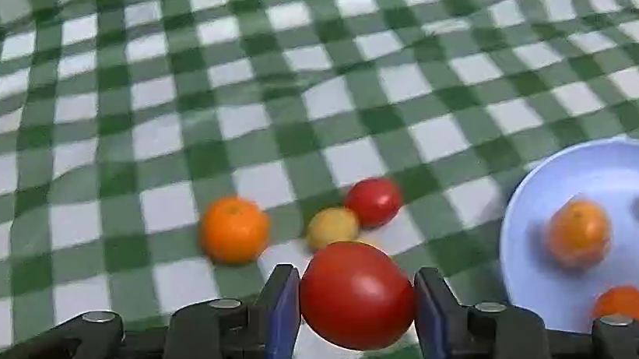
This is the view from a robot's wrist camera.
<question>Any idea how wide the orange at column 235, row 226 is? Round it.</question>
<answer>roughly 0.04m</answer>
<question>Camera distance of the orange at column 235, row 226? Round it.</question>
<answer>roughly 0.31m</answer>
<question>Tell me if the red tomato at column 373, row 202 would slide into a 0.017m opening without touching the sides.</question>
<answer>nope</answer>
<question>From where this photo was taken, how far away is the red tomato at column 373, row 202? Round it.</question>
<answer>roughly 0.34m</answer>
